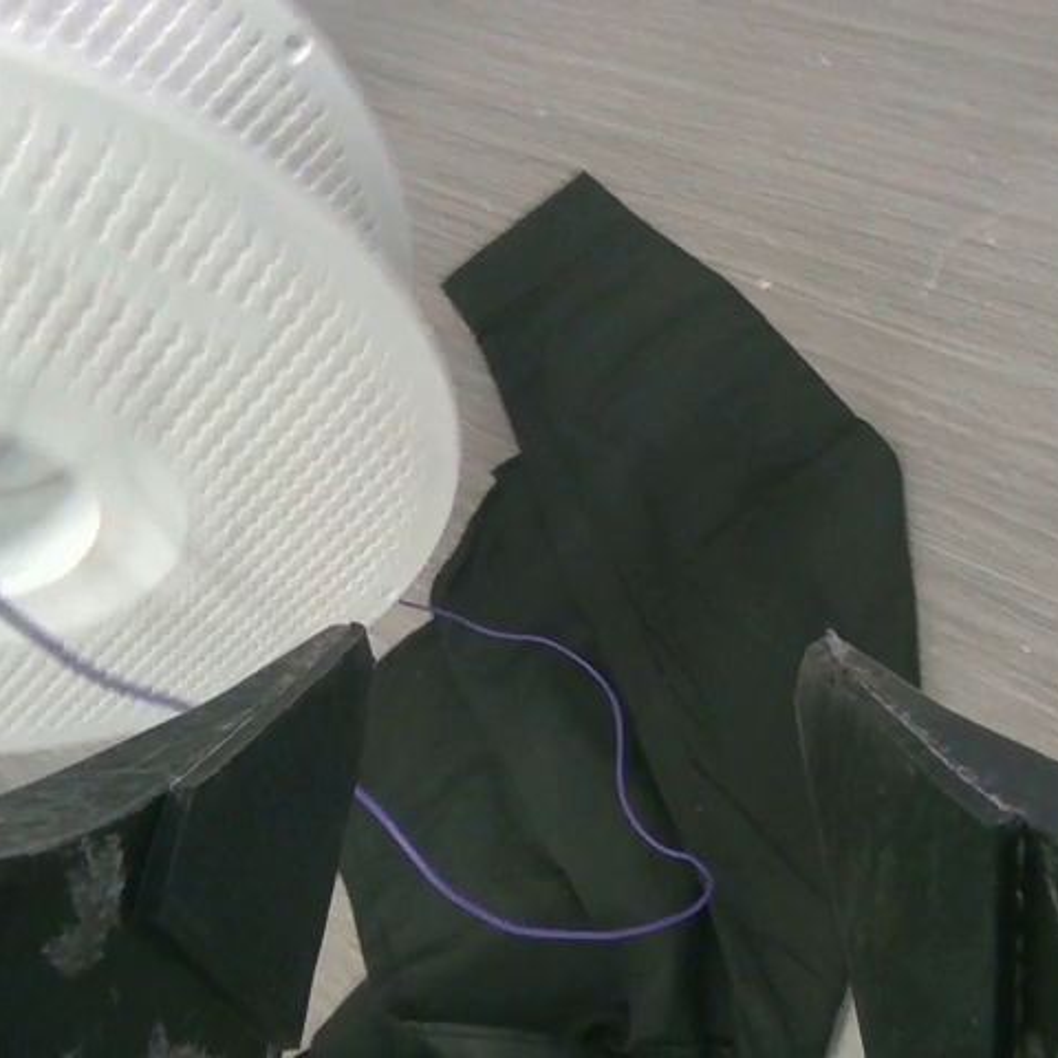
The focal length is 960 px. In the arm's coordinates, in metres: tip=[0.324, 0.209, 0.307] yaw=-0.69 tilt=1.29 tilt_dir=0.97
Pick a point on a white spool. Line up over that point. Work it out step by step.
White spool: pixel (120, 325)
Spot straight below the gripper: (800, 837)
Gap right in the picture ~ -0.064 m
Gap up in the picture ~ 0.049 m
Picture right, in the arm's axes = (cos(yaw), sin(yaw)) = (cos(-0.69), sin(-0.69)) = (0.771, -0.637)
Picture up, in the arm's axes = (-sin(yaw), cos(yaw)) = (0.637, 0.771)
Move = gap right * picture right + gap up * picture up = -0.064 * (0.771, -0.637) + 0.049 * (0.637, 0.771) = (-0.018, 0.079) m
Target = tip + move = (0.324, 0.209) + (-0.018, 0.079) = (0.306, 0.288) m
Length of the move = sqrt((-0.018)**2 + 0.079**2) = 0.081 m
Lined up to begin with (within 0.02 m)? 0.081 >= 0.02, so no
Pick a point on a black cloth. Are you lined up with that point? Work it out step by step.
Black cloth: pixel (684, 538)
Spot straight below the gripper: (800, 837)
Gap right in the picture ~ -0.042 m
Gap up in the picture ~ 0.135 m
Picture right, in the arm's axes = (cos(yaw), sin(yaw)) = (cos(-0.69), sin(-0.69)) = (0.771, -0.637)
Picture up, in the arm's axes = (-sin(yaw), cos(yaw)) = (0.637, 0.771)
Move = gap right * picture right + gap up * picture up = -0.042 * (0.771, -0.637) + 0.135 * (0.637, 0.771) = (0.054, 0.131) m
Target = tip + move = (0.324, 0.209) + (0.054, 0.131) = (0.378, 0.340) m
Length of the move = sqrt(0.054**2 + 0.131**2) = 0.142 m
Lined up (within 0.02 m)? 0.142 >= 0.02, so no
